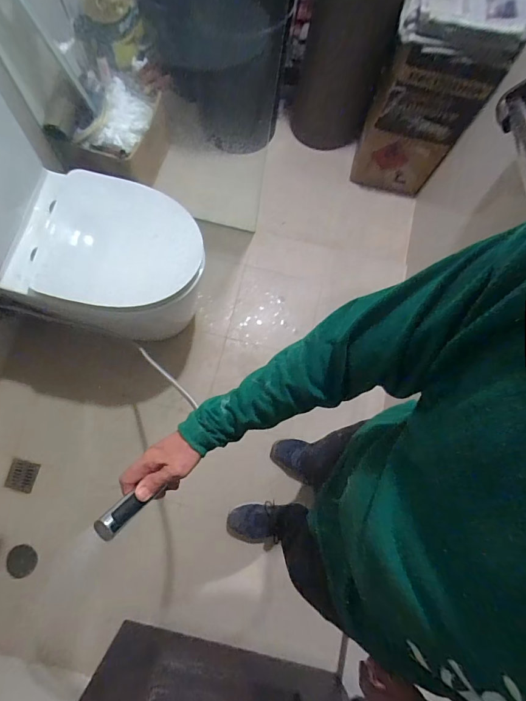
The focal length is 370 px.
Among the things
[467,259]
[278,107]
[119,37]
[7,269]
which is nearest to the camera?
[467,259]

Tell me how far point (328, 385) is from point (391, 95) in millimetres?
1241

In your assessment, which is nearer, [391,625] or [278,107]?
[391,625]

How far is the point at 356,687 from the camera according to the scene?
1208 millimetres

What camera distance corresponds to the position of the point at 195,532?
1.263 meters

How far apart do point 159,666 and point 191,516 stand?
0.426 m

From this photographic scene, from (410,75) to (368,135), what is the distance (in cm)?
24.8

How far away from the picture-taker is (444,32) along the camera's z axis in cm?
111.4

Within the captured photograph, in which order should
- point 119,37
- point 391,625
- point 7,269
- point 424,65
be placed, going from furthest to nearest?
1. point 119,37
2. point 424,65
3. point 7,269
4. point 391,625

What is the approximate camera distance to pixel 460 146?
4.876ft

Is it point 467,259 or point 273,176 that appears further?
point 273,176

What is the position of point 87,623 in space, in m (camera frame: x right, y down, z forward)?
(-0.533, 0.819, 1.046)

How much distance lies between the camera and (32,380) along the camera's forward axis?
1208mm

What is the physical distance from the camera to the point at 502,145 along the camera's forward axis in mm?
1494

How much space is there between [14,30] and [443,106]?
52.42 inches

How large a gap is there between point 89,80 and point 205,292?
0.832 metres

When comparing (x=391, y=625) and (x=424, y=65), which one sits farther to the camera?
(x=424, y=65)

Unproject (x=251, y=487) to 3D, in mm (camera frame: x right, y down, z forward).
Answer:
(-54, 509, 1365)

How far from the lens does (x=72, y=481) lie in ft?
4.078

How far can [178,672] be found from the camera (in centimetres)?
93.6

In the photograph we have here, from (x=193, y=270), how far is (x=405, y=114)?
0.934 metres

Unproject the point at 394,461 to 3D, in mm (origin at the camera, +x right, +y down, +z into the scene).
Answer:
(123, 107, 370)

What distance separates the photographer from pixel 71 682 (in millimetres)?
990
